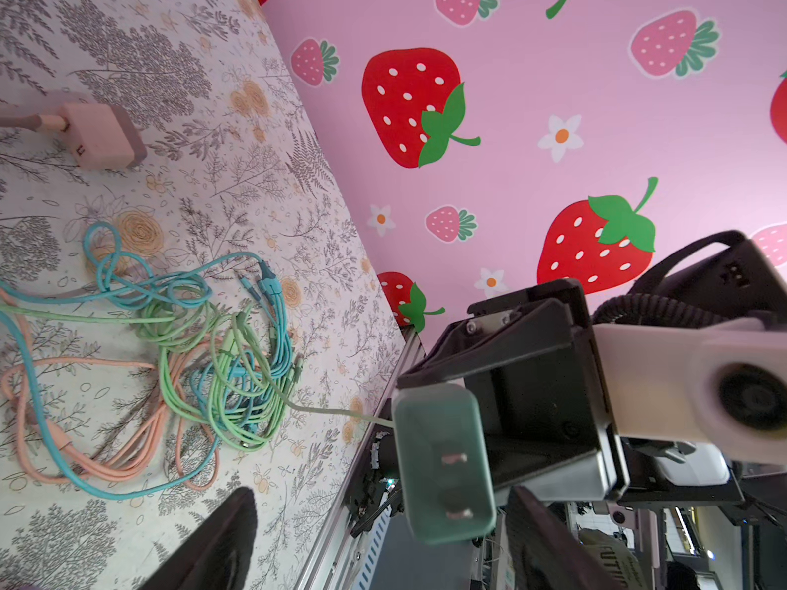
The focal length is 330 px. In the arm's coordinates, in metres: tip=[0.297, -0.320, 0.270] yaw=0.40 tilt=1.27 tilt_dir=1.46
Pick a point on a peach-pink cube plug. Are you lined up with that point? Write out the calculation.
Peach-pink cube plug: at (99, 134)
Spot straight below the gripper: (52, 504)
Offset right in the image ≈ -0.073 m (as if seen from straight overhead; perspective puts the point's pixel right of the landing spot)
Offset up in the image ≈ 0.238 m
Image right, in the arm's axes = (cos(yaw), sin(yaw)) = (cos(0.40), sin(0.40)) = (0.921, 0.389)
Image up, in the arm's axes = (-sin(yaw), cos(yaw)) = (-0.389, 0.921)
Move = offset right × image right + offset up × image up = -0.073 × (0.921, 0.389) + 0.238 × (-0.389, 0.921) = (-0.160, 0.191) m
New position = tip + move = (0.297, -0.320) + (-0.160, 0.191) = (0.137, -0.129) m
Distance to move = √((-0.160)² + 0.191²) = 0.249 m
Lined up (within 0.02 m)? 0.249 ≥ 0.02, so no
